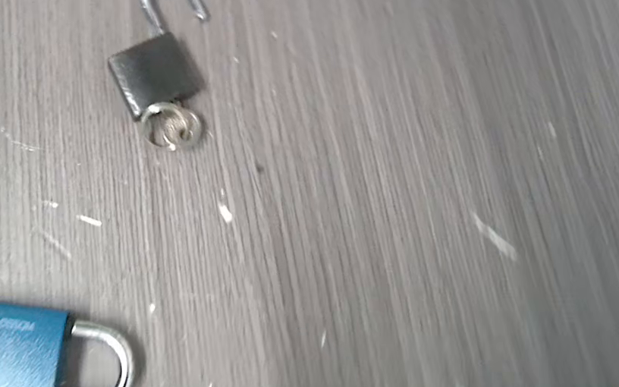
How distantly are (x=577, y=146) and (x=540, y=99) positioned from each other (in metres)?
0.025

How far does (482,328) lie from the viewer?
0.237 metres

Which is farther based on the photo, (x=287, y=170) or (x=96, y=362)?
(x=287, y=170)

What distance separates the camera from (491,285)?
0.241m

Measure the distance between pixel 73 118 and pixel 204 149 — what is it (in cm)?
6.0

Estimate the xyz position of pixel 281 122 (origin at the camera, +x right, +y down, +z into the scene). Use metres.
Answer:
(-0.014, -0.030, 0.231)

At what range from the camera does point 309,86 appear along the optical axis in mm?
237

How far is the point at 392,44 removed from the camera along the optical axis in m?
0.250

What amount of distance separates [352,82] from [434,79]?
39 mm

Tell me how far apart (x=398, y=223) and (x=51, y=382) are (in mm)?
152

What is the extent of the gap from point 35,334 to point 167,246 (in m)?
0.059

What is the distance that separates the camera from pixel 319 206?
229 millimetres

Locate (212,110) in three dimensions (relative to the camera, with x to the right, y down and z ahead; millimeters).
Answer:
(-45, -35, 224)

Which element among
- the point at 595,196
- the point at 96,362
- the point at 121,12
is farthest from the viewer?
the point at 595,196

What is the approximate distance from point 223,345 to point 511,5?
0.673ft

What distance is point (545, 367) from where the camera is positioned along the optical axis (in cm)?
24.1

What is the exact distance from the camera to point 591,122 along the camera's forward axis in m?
0.267

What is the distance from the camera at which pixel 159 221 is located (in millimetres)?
211

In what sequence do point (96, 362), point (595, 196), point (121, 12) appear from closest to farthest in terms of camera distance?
point (96, 362) < point (121, 12) < point (595, 196)

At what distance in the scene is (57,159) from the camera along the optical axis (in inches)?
8.04

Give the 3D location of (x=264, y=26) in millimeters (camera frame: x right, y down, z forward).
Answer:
(-22, -74, 237)

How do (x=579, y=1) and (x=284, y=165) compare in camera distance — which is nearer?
(x=284, y=165)

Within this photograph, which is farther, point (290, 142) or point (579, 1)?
point (579, 1)
